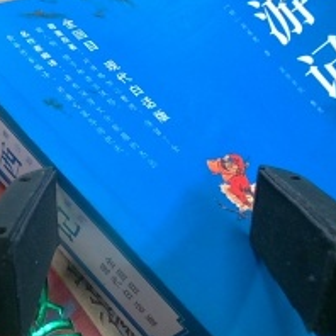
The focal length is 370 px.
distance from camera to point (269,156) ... 12.6cm.
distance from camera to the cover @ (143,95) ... 11.2cm.
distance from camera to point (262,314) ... 9.1cm.
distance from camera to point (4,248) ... 6.0cm.
